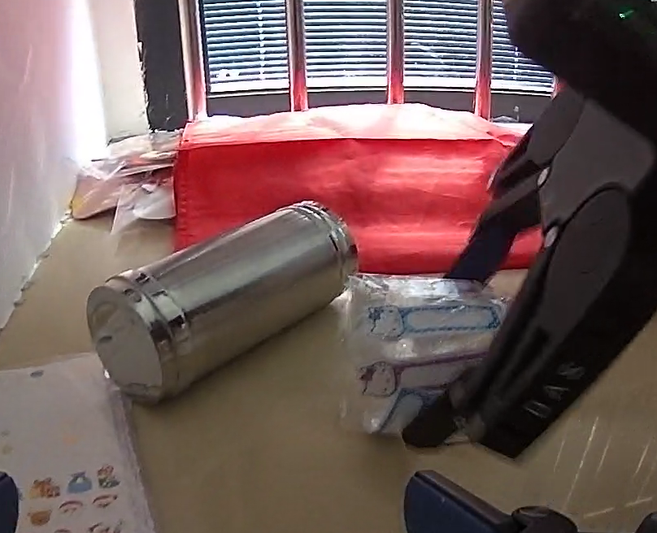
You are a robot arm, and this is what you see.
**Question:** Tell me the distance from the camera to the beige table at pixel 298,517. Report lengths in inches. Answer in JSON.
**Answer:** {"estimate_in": 8.5}

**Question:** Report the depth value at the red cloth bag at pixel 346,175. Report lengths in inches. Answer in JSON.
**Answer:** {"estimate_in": 19.9}

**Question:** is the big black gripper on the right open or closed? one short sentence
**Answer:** It's open, with its two jaws apart around the clear plastic packet.

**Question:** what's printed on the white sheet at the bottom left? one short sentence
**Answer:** It has rows of small colorful cartoon pictures on it.

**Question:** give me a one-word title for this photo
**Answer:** Grasping

